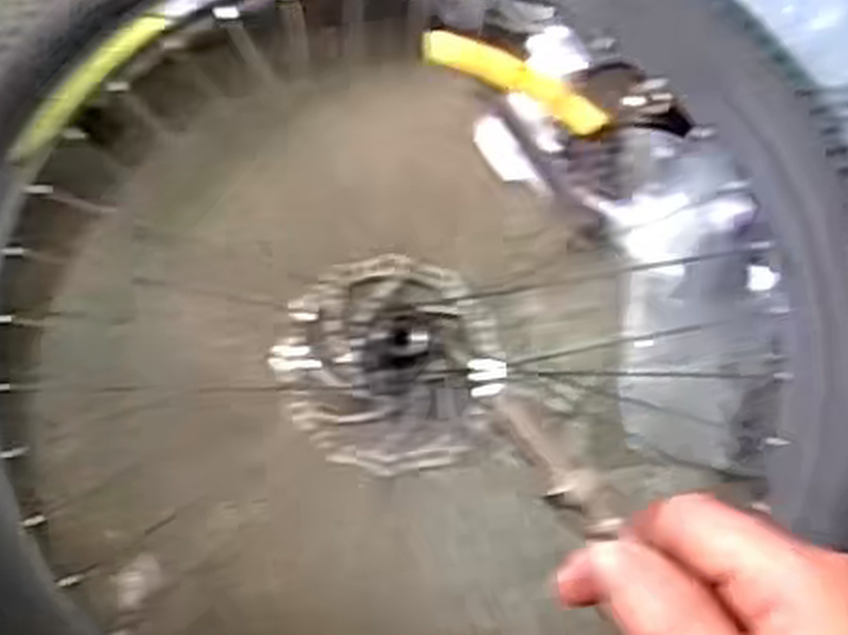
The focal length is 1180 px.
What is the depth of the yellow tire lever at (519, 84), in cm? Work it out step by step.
Edges: (425, 34), (606, 127)
True size ≈ 13.8 cm
Size in pixels = √((606 - 425)² + (127 - 34)²) = 203 px
Depth = focal length × true size / size in pixels = 1180 × 13.8 / 203 = 80.2 cm
